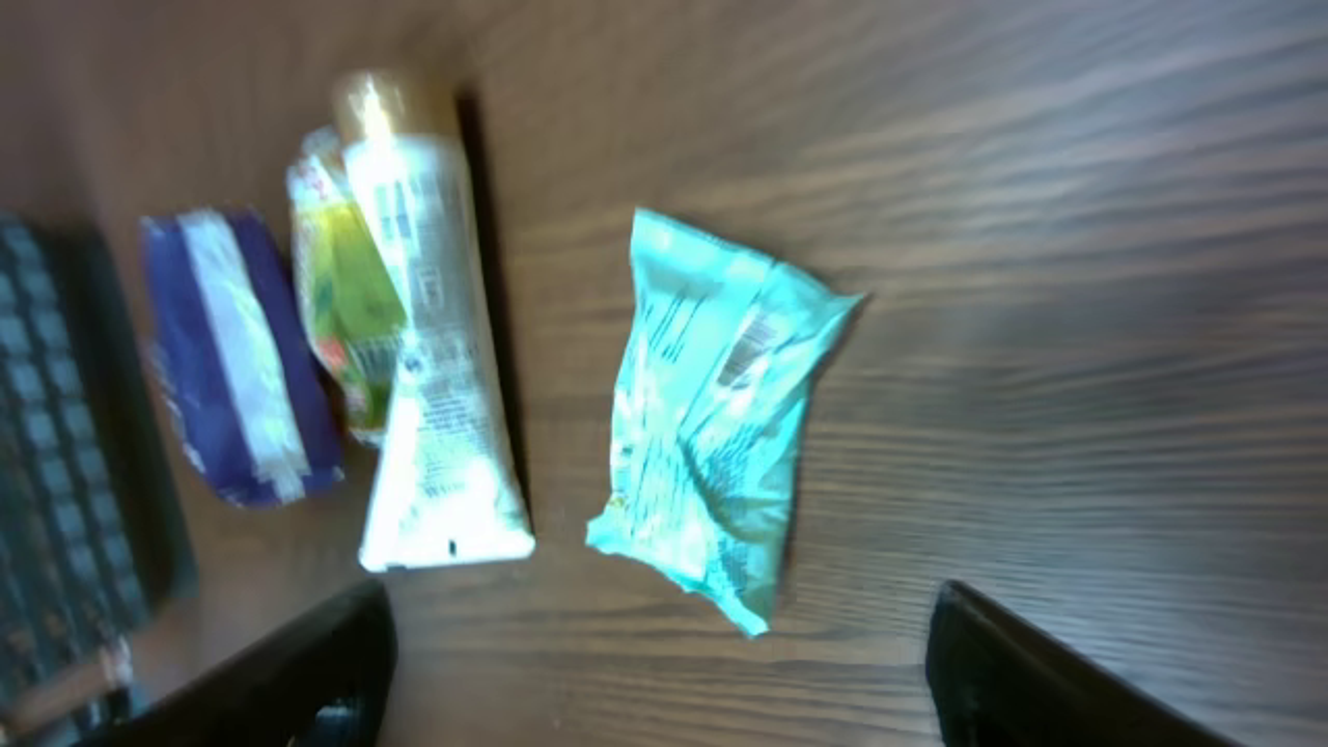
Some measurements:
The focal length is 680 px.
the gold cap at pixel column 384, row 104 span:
4.2 cm
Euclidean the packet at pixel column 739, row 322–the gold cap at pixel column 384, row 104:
16.0 cm
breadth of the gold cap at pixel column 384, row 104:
2.4 cm
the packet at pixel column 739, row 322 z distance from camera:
21.0 cm
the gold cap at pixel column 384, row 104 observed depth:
25.2 cm
